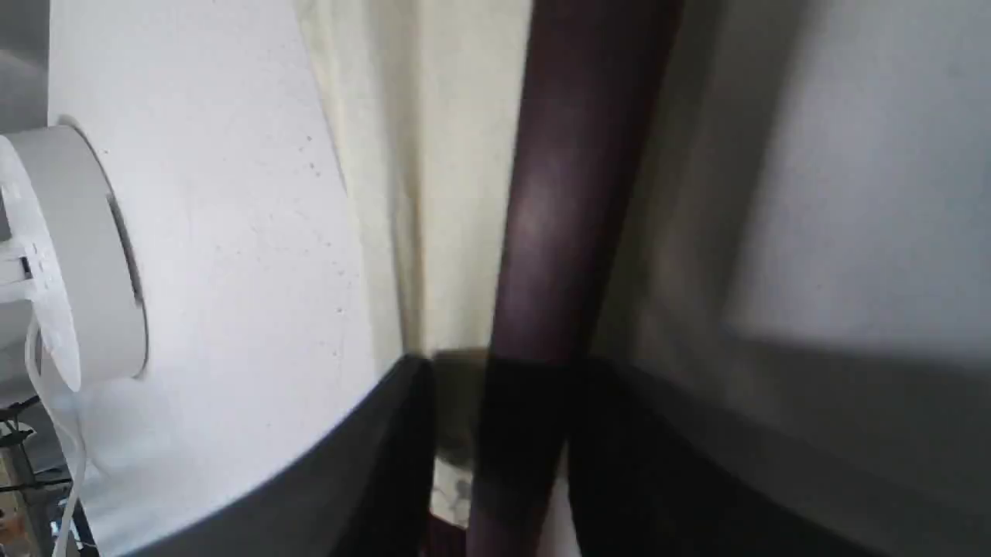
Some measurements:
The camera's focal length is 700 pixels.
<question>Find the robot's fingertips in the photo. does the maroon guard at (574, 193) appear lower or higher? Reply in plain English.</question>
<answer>The maroon guard at (574, 193) is higher in the photo.</answer>
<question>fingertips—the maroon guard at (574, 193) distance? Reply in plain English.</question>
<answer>Measured at the fingertips, my distance to the maroon guard at (574, 193) is 52 millimetres.</answer>
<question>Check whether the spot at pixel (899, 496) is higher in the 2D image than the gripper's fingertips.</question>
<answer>No.</answer>
